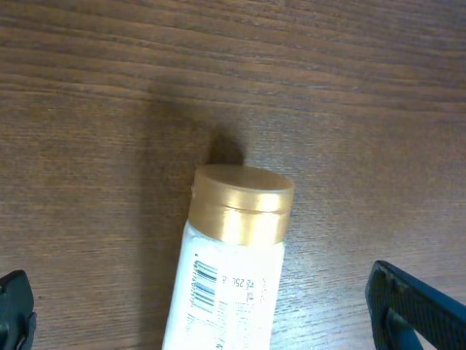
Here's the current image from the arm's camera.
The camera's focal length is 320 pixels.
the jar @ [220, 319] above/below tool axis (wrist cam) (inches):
down: 2.1
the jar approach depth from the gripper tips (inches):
1.3
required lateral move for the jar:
right
